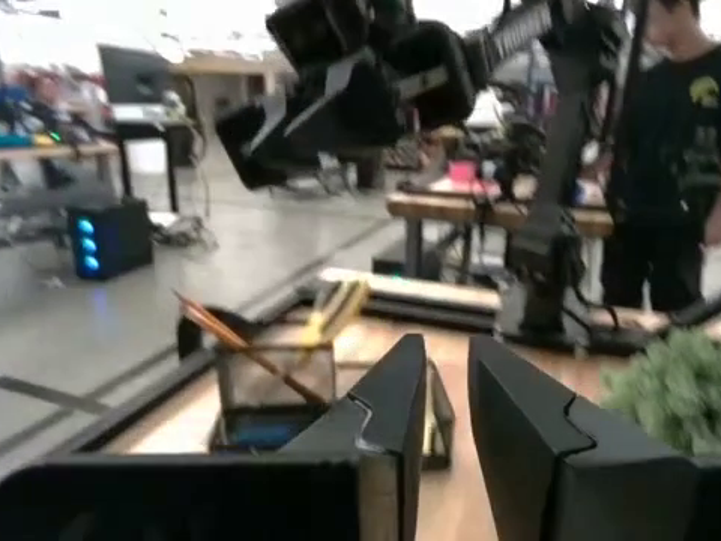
Measured in 3D, the distance from the spot at pixel (191,47) to the spot at pixel (77,423) is 3.86m.
From the camera's viewpoint, the closer of the spot at pixel (77,423) and the spot at pixel (191,47) is the spot at pixel (77,423).
The spot at pixel (466,185) appears at a camera distance of 1.90m.
The spot at pixel (368,301) appears at a camera distance of 0.76m.
